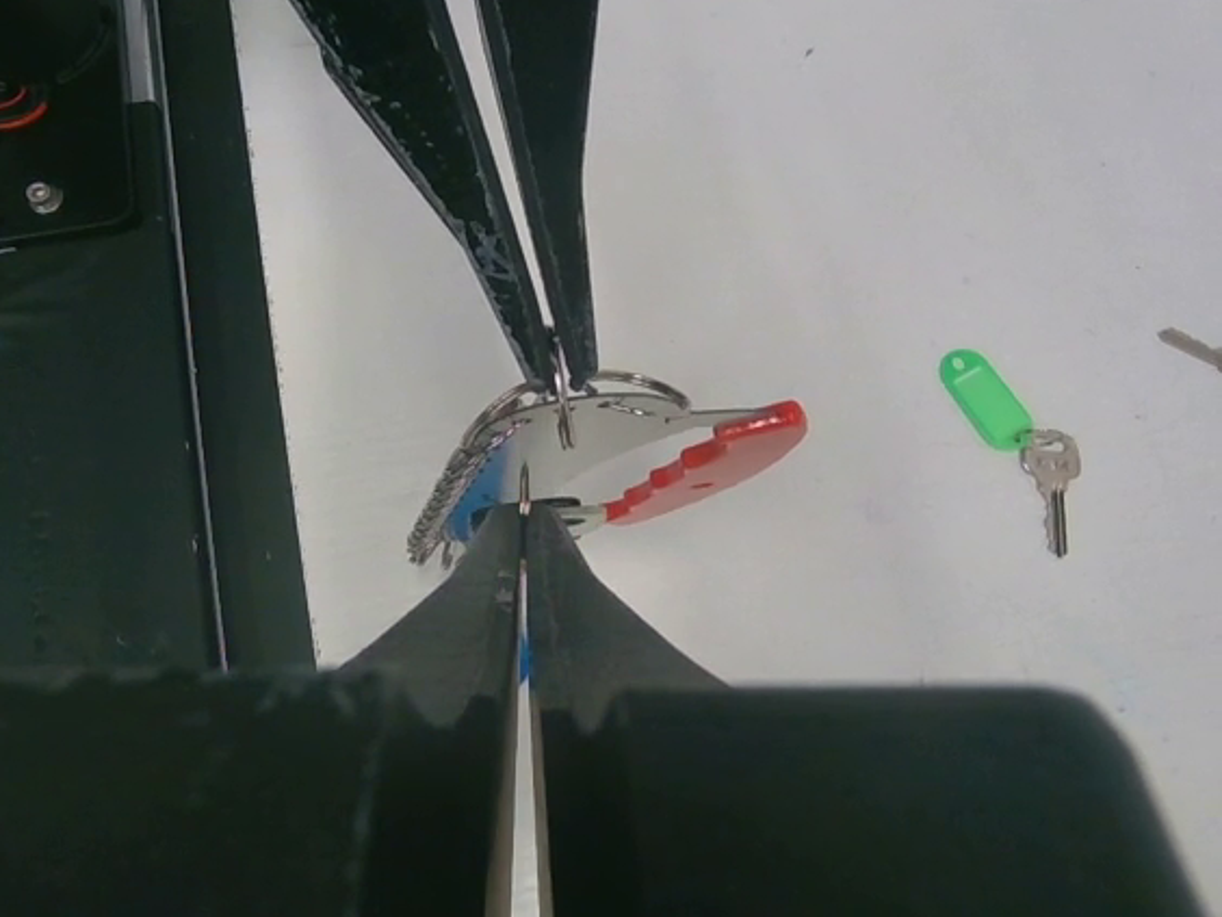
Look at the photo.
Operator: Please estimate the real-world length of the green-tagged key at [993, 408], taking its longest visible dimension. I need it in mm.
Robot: Approx. 48 mm
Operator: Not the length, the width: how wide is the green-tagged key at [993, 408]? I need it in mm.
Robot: Approx. 23 mm
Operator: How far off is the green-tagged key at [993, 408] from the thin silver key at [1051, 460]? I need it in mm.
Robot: Approx. 32 mm
